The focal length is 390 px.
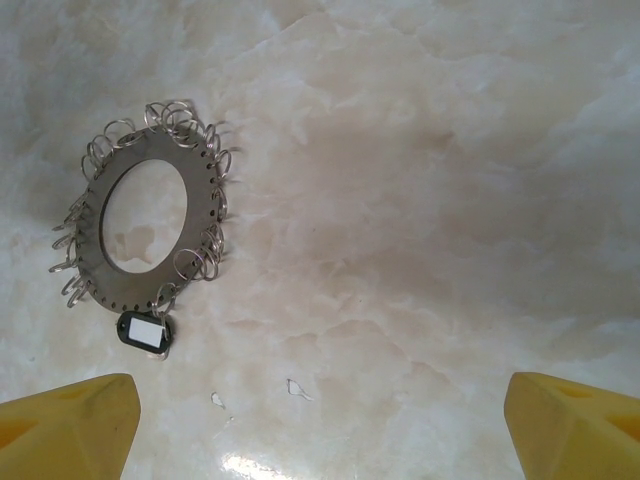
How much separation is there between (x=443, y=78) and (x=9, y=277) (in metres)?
0.378

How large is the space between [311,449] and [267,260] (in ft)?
0.345

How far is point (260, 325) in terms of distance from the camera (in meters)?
0.228

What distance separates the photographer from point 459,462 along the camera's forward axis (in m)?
0.173

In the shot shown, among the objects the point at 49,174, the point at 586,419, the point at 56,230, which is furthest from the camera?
the point at 49,174

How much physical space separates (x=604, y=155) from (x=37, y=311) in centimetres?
39.2

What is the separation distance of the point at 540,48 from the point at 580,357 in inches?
5.88

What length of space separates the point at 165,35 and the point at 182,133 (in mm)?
99

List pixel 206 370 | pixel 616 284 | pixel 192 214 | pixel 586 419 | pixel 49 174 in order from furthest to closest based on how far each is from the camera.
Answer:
pixel 49 174, pixel 192 214, pixel 206 370, pixel 616 284, pixel 586 419

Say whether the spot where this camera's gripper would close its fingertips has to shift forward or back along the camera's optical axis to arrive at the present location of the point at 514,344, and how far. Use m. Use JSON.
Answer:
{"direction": "forward", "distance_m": 0.081}

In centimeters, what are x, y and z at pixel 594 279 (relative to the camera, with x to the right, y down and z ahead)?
(11.7, 1.5, 16.7)

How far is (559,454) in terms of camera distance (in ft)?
0.243

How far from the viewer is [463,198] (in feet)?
0.642

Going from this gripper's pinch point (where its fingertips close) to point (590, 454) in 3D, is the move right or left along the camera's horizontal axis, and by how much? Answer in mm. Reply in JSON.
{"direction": "right", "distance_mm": 45}

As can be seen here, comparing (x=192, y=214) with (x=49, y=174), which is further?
(x=49, y=174)

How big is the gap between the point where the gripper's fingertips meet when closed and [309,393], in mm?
122

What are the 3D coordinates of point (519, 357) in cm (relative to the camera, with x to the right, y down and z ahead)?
(8.8, 5.0, 17.2)

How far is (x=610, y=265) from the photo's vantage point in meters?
0.165

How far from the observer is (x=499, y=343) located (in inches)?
6.94

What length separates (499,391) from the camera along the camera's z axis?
172mm

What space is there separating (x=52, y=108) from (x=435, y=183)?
362mm

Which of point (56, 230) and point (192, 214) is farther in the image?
point (56, 230)

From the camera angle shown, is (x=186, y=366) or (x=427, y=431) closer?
(x=427, y=431)

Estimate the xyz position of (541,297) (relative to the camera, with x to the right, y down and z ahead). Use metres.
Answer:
(0.098, 0.024, 0.173)

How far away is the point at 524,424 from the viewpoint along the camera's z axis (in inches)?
3.39

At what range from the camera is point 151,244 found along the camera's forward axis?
0.276 metres

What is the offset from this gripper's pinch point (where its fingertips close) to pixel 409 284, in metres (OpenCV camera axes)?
(0.044, -0.015, 0.105)
